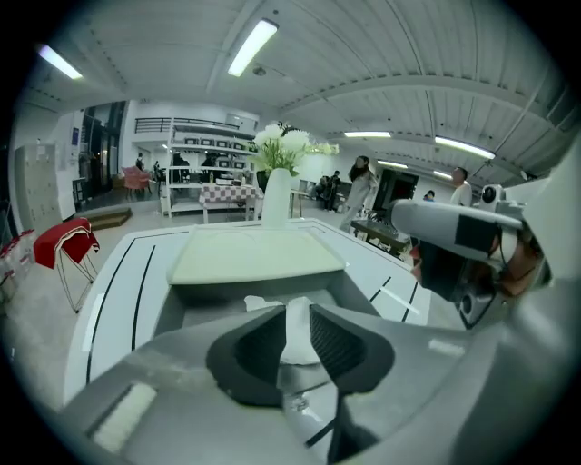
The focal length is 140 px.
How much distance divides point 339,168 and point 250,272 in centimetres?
508.3

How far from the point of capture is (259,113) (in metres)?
2.586

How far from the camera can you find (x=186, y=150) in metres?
2.197

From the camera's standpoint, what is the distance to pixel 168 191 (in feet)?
6.704

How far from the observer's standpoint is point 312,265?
19.8 centimetres

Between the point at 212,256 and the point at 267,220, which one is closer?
the point at 212,256

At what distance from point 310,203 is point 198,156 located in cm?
346.5

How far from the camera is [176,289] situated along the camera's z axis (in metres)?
0.124

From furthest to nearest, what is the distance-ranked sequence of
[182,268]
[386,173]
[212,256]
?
[386,173] → [212,256] → [182,268]

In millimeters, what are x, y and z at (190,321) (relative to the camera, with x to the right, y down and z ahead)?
(-130, 110, 133)

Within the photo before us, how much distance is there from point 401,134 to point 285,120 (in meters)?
2.963

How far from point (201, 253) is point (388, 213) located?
0.219m

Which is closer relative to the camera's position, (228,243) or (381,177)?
(228,243)

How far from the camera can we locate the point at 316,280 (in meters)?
0.208

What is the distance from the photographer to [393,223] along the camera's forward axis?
90 millimetres

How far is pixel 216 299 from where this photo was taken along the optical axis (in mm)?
162

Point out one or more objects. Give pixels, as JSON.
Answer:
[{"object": "box", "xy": [172, 309]}]

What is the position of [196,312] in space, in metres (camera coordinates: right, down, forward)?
(-0.128, 0.103, 0.146)
